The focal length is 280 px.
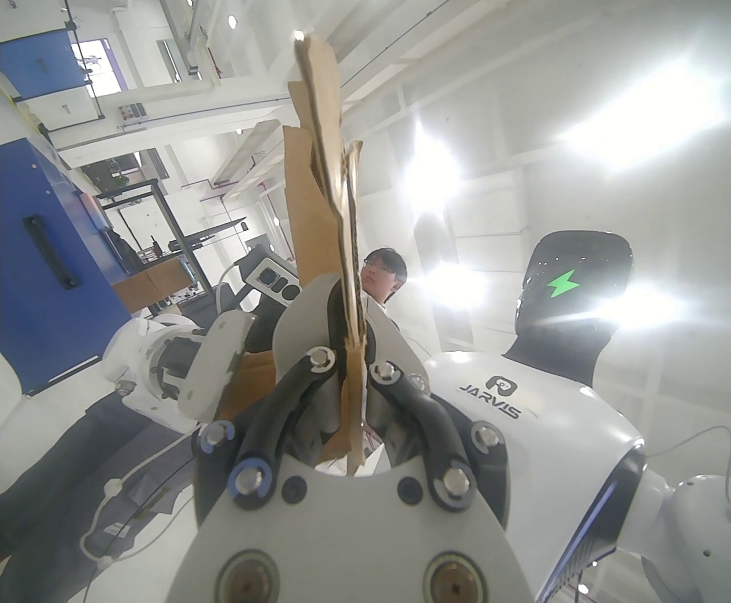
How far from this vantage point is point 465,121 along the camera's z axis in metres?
4.11

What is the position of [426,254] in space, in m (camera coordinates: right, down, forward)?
(1.423, -0.930, 5.485)

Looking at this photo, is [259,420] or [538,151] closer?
[259,420]

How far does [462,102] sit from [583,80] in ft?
5.29

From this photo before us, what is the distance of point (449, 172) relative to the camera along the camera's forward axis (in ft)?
14.95

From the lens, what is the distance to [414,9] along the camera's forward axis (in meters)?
3.60

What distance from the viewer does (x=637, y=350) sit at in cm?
343.4

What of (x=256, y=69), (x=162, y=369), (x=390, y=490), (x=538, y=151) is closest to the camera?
(x=390, y=490)

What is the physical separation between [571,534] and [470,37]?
543.8 cm

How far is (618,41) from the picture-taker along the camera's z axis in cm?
249.9

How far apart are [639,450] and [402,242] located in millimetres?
5755

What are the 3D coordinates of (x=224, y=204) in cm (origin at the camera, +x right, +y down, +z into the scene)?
(-365.6, -270.3, 754.7)

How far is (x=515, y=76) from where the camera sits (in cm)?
342.0

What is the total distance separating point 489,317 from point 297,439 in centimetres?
538.6

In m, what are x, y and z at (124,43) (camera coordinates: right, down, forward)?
(-4.619, -5.153, 4.822)

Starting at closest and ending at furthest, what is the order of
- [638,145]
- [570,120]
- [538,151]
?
[638,145]
[570,120]
[538,151]

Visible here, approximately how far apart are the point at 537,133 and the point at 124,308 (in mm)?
4657

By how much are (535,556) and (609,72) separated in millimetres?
4547

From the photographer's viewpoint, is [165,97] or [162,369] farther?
[165,97]

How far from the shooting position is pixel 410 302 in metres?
6.20

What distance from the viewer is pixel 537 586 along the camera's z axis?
0.779 ft

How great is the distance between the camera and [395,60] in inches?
166.93

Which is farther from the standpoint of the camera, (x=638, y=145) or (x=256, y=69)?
(x=256, y=69)
